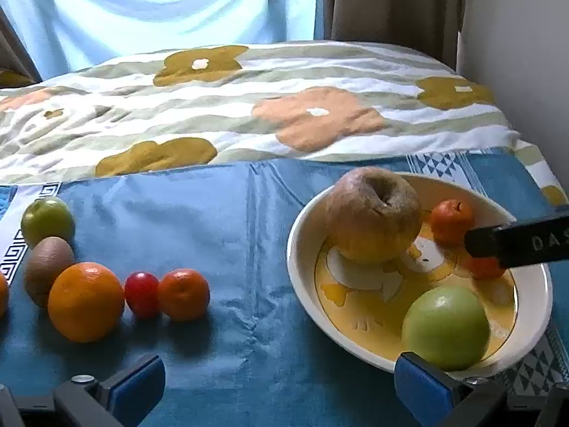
### Which direction, right or left, would a robot push the kiwi seen at (x=53, y=256) to get it to the green fruit seen at (x=446, y=328)?
right

### Does the large wrinkled brown-yellow apple seen at (x=373, y=211) have a width below 3 cm?
no

### To drag the green fruit seen at (x=446, y=328) across to the large wrinkled brown-yellow apple seen at (x=373, y=211), does it go up or down in the image?
up

### hey, in this photo is the large wrinkled brown-yellow apple seen at (x=373, y=211) on the left or right side of the kiwi seen at (x=53, y=256)?
right

### Toward the kiwi seen at (x=53, y=256) in the image: is the green fruit seen at (x=446, y=328) moved up or down?
up

